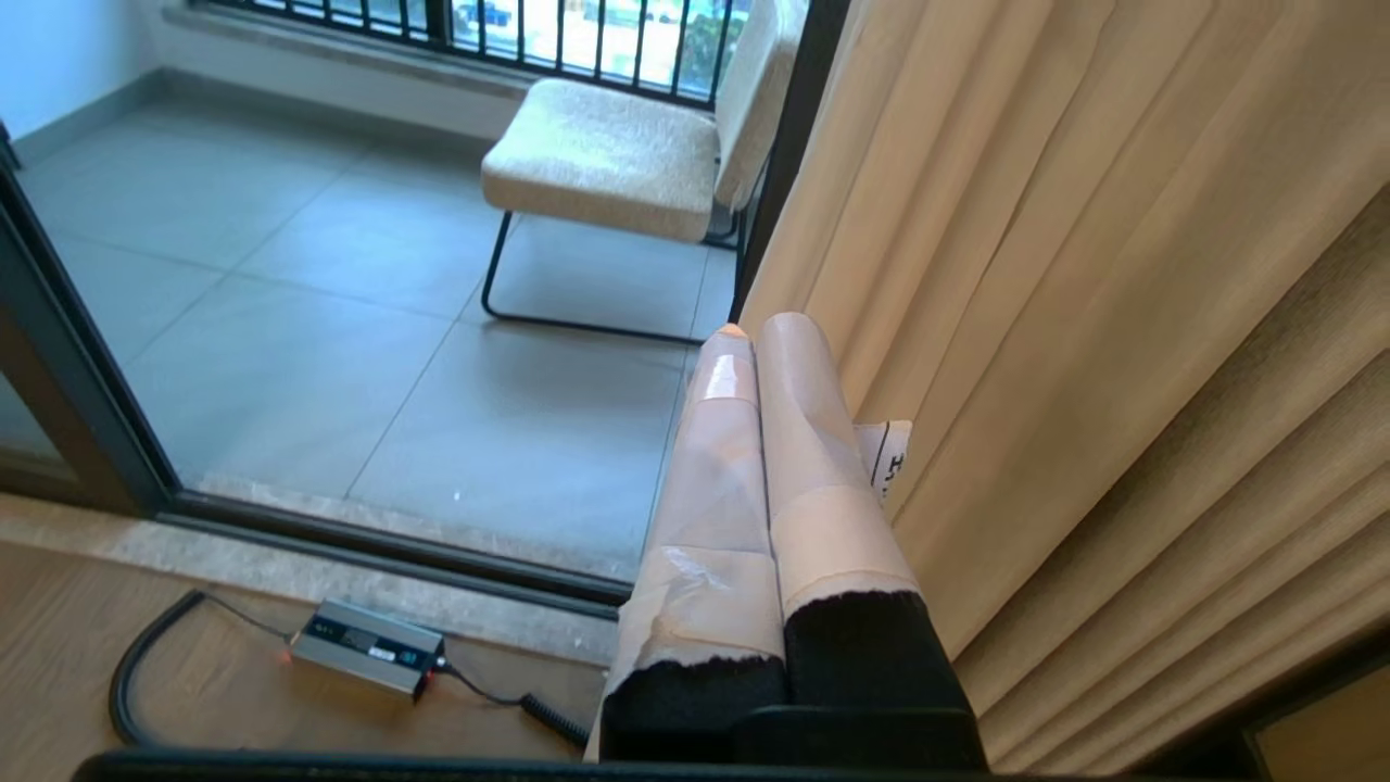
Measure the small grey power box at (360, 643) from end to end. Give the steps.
Actual size: about 21.6 cm
Opposite edges: (305, 624), (432, 668)
Size in the image = sqrt((432 - 305)^2 + (668 - 624)^2) = 134 px
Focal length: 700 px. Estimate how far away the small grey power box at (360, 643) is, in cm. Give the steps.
Depth = focal length * actual size / size in the image = 700 * 21.6 / 134 = 112.8 cm
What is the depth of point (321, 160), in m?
2.129
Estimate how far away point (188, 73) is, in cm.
227.4
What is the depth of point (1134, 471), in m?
0.494
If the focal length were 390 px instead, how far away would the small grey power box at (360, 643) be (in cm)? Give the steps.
Depth = focal length * actual size / size in the image = 390 * 21.6 / 134 = 62.9 cm
